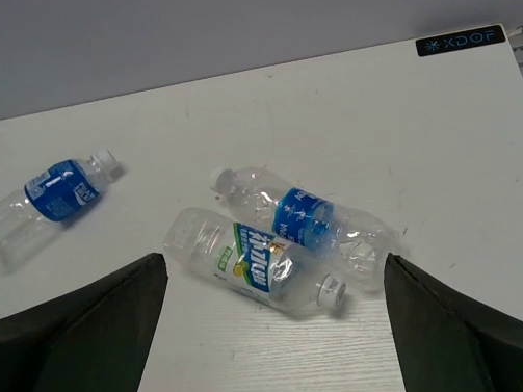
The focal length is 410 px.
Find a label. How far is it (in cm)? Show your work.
Location: (60, 191)
Edge pixels: (36, 208), (83, 174)
Apparent size = √((83 - 36)² + (208 - 174)²) = 58 px
Physical size ≈ 7.1 cm
Depth = focal length · physical size / apparent size = 410 · 7.1 / 58 = 50.2 cm
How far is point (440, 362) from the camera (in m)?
0.094
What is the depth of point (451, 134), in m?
0.478
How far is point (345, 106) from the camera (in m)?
0.534
